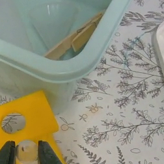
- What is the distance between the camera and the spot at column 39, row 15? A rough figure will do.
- Estimated at 37 cm.
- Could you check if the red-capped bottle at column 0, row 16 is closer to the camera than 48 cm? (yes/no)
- Yes
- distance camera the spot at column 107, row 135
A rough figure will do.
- About 33 cm from the camera.
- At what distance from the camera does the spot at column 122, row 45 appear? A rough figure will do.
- Maybe 39 cm.
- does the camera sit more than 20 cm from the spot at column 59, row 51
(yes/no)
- Yes
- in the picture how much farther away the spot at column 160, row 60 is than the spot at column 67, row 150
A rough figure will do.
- Close to 6 cm.
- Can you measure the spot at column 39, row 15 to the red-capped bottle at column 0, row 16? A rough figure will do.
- Around 5 cm.
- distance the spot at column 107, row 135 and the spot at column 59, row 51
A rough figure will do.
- It's about 11 cm.
